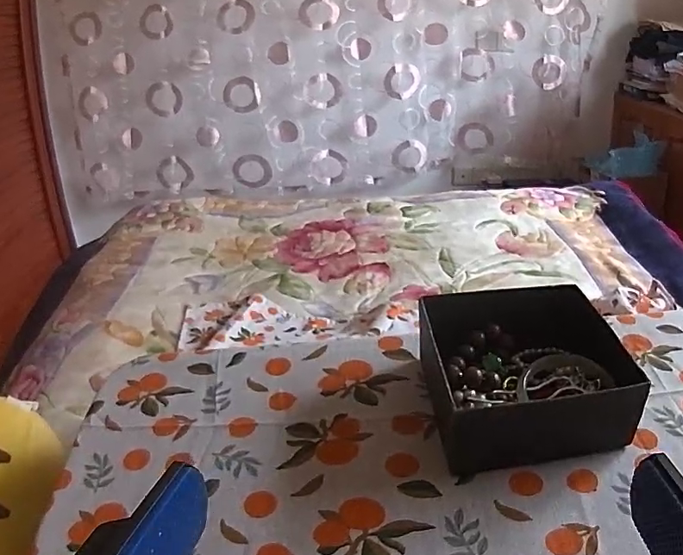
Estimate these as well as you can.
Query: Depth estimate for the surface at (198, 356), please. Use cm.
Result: 44.3 centimeters
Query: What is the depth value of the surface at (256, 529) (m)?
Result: 0.284 meters
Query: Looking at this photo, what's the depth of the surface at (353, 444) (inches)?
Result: 13.4 inches
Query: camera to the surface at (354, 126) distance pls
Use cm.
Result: 213.0 centimeters
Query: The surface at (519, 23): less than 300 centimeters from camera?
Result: Yep
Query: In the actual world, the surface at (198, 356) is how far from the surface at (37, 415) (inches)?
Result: 10.6 inches
